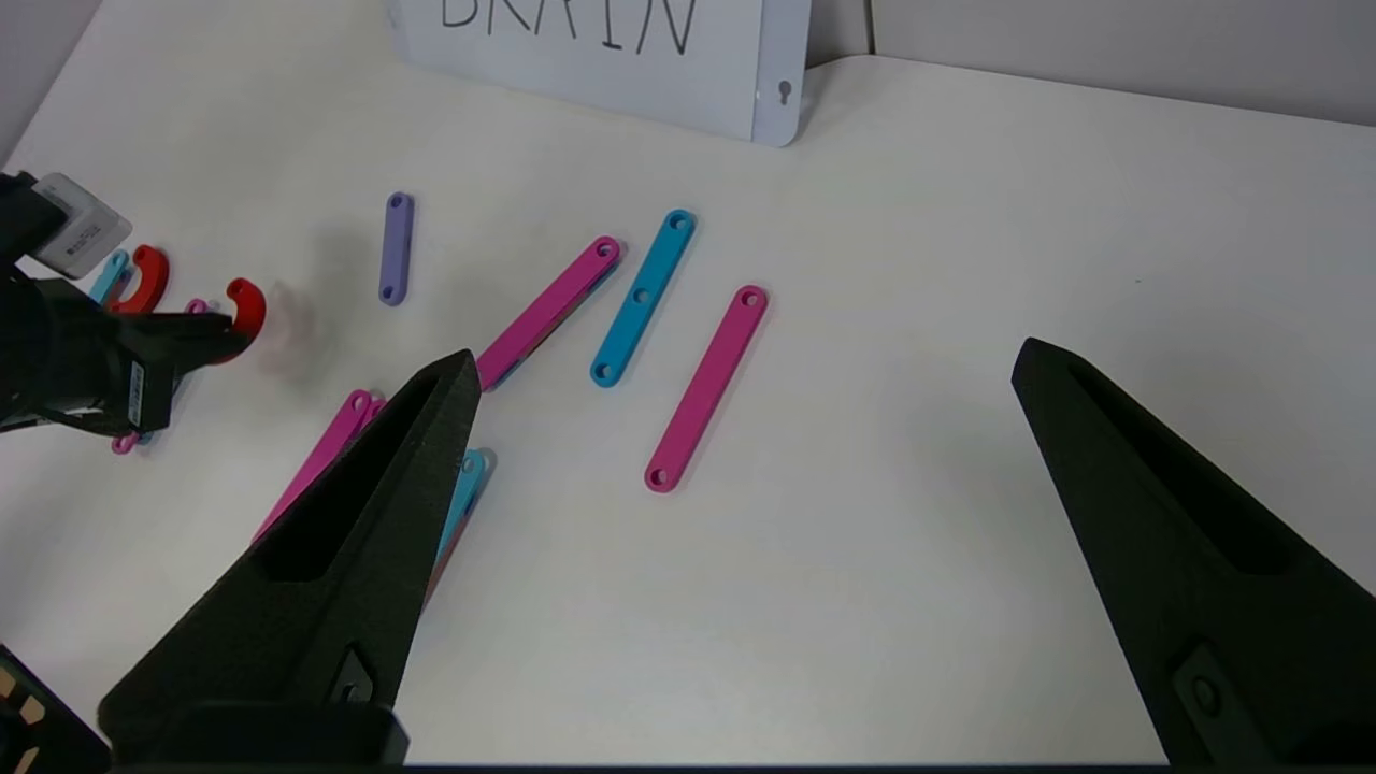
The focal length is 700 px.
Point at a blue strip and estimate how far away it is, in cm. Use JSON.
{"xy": [675, 232], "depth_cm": 42.7}
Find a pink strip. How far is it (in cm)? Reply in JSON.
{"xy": [743, 318], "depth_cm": 39.9}
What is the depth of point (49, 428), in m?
0.574
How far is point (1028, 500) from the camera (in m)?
0.334
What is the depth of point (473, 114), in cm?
51.7
